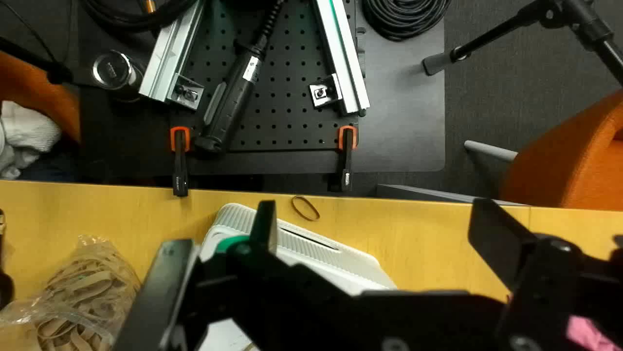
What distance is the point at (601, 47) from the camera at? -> 0.426 m
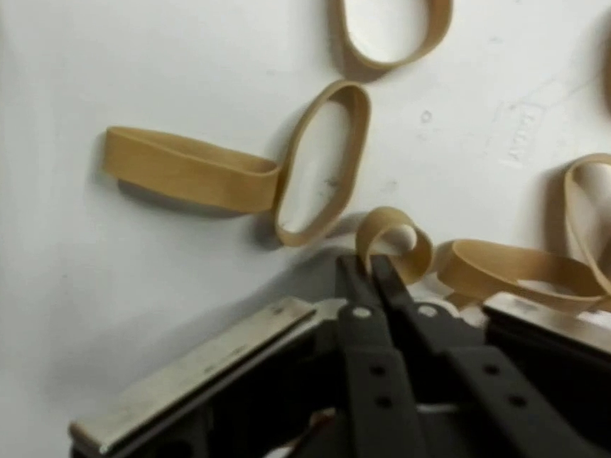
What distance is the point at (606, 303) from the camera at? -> 0.191 m
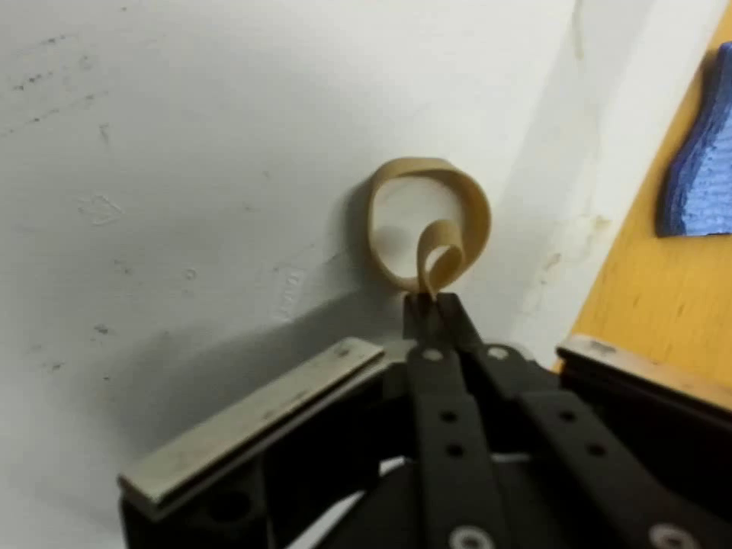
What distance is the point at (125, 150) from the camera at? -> 0.167 m
